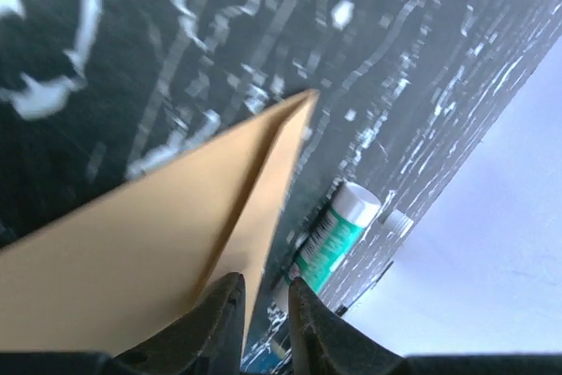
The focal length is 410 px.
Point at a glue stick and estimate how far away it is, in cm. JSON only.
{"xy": [353, 209], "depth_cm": 18.3}
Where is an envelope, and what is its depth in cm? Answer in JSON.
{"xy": [86, 287], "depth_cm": 8.6}
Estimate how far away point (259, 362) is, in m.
0.344
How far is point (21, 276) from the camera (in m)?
0.069
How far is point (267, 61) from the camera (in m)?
0.084
